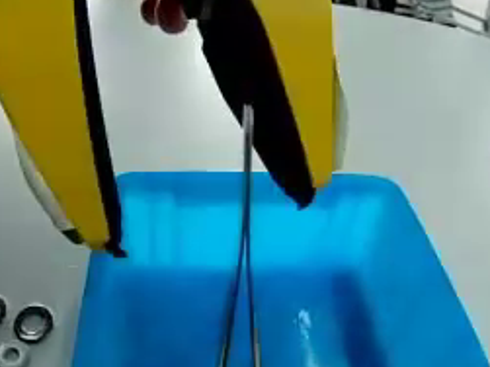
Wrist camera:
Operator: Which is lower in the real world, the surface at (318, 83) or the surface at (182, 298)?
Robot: The surface at (182, 298) is lower.
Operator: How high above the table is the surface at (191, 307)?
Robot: Its height is 0.0 centimeters.
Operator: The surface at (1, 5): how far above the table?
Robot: It's 13.5 centimeters up.
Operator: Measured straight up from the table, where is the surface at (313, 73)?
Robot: It's 11.9 centimeters up.
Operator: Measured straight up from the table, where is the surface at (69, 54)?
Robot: Its height is 12.5 centimeters.
